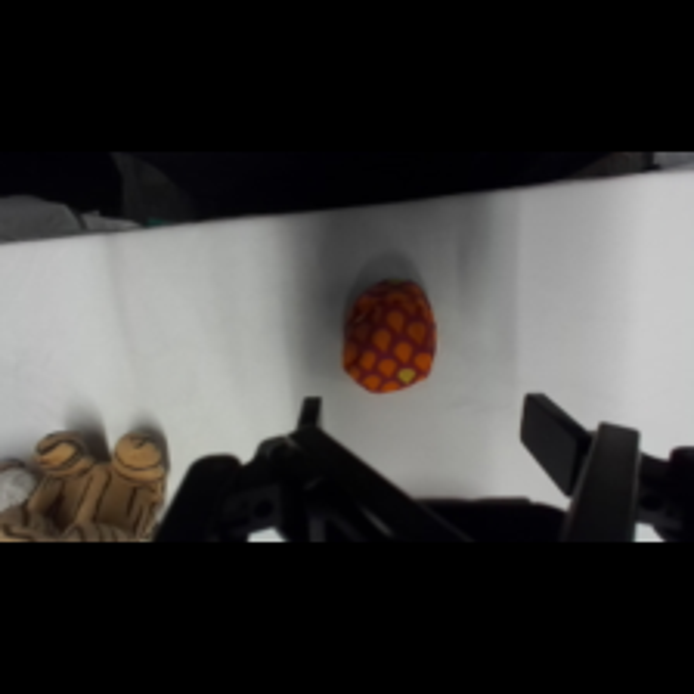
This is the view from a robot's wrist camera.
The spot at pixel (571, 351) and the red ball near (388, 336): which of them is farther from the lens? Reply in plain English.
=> The farther one is the spot at pixel (571, 351).
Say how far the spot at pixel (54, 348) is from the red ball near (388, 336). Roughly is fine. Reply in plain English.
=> I get 238 mm.
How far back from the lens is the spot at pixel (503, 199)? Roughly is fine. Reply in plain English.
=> It's roughly 251 mm from the lens.
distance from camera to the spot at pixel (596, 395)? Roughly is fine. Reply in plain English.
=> Maybe 277 mm.
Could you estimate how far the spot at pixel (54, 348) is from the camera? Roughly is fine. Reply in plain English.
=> I'd say 266 mm.
